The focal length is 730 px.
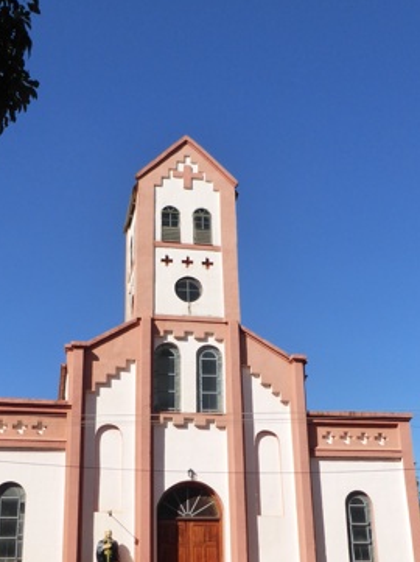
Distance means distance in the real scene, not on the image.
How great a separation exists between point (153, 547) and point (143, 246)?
9.02m

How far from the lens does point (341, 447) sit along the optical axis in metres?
21.3

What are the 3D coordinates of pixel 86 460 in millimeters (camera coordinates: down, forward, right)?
(4851, 19242, -3354)

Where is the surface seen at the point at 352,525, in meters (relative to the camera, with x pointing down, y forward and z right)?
(6.99, 20.44, 4.07)

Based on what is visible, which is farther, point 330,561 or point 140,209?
point 140,209

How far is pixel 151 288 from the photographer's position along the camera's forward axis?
22.1 meters

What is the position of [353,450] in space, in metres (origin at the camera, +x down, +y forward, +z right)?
(5.02, 21.31, 4.25)

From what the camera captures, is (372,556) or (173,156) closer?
(372,556)

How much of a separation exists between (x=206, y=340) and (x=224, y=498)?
15.5 feet

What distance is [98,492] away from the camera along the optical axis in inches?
749

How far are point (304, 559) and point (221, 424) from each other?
433 centimetres

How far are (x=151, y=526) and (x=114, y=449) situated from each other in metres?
2.36

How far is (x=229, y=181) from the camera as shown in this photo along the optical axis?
2484 centimetres

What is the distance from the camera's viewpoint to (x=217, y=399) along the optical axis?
2113 centimetres

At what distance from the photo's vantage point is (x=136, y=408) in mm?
20176

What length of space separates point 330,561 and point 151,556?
5070 mm

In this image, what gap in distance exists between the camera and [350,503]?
20.7m

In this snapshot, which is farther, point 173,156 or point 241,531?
point 173,156

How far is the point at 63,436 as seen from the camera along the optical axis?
63.7ft

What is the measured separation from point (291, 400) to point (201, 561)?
531cm

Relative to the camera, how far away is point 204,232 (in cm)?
2366
